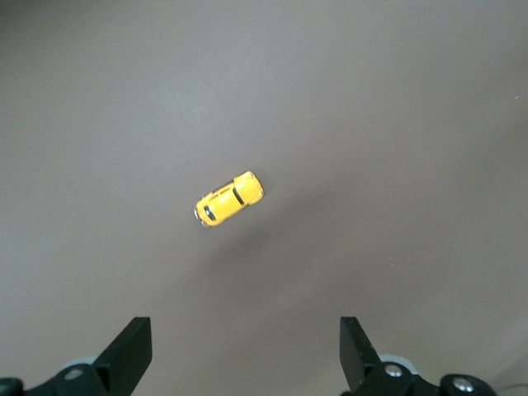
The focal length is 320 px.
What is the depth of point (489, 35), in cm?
50.8
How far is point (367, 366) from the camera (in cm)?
11.3
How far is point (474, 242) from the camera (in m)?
0.570
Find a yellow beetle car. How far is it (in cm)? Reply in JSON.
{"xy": [224, 202], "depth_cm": 48.0}
